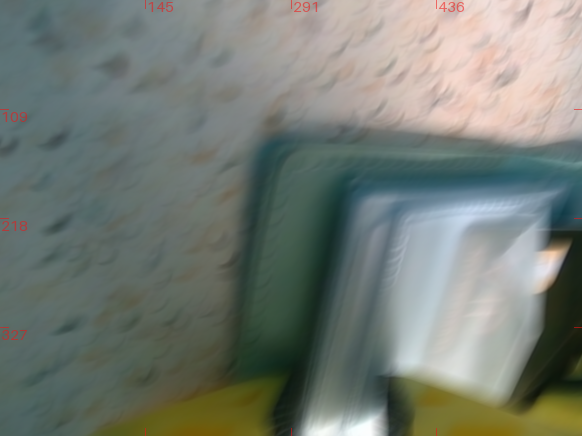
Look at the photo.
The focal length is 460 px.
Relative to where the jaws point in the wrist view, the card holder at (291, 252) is 34 mm up.
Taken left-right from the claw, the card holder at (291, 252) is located 8 mm to the left.
